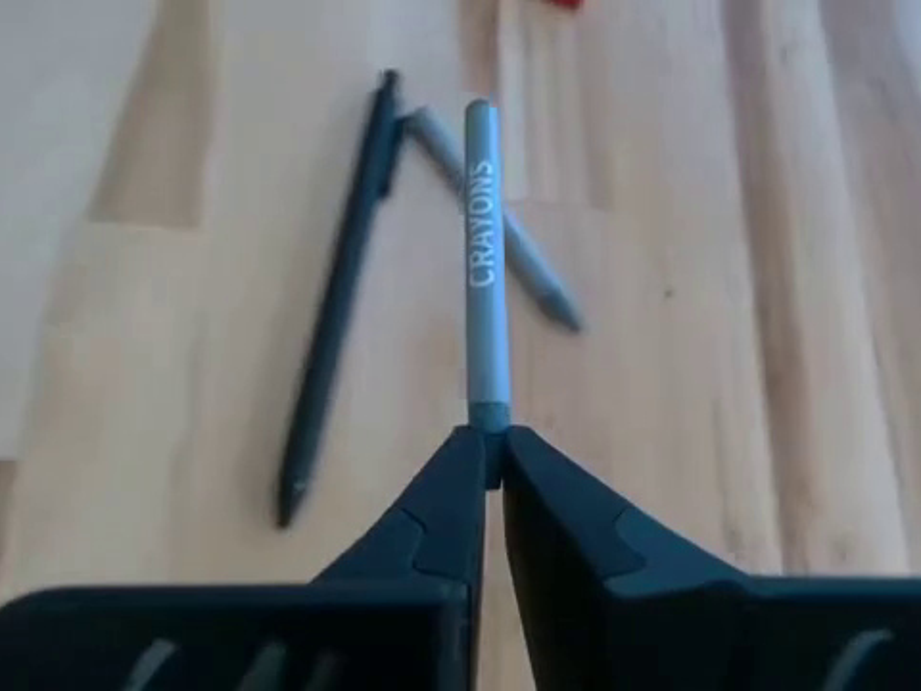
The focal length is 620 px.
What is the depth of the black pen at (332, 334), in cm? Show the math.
Real size ≈ 14.4 cm
Edges: (284, 527), (398, 74)
Apparent size = √((398 - 284)² + (527 - 74)²) = 467 px
Depth = focal length · real size / apparent size = 620 · 14.4 / 467 = 19.1 cm
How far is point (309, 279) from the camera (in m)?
0.19
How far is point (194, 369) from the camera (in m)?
0.18
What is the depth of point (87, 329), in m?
0.17
